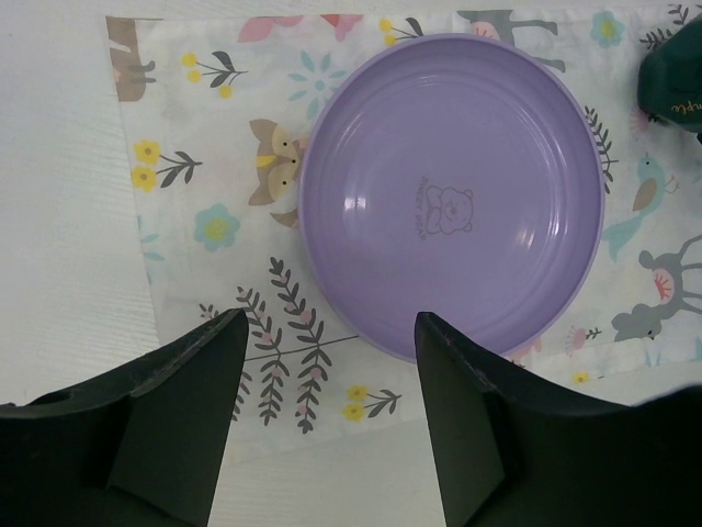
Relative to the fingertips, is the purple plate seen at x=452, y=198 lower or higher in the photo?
higher
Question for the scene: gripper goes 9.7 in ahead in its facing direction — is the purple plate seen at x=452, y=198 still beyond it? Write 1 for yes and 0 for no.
0
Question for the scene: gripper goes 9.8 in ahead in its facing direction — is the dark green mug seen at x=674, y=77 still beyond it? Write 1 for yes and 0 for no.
0
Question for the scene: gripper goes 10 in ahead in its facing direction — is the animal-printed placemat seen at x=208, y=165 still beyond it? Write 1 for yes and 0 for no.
0
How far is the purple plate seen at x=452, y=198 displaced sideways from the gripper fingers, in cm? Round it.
right: 7
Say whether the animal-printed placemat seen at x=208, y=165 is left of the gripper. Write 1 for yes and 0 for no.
1
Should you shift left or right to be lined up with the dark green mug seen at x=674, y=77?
right
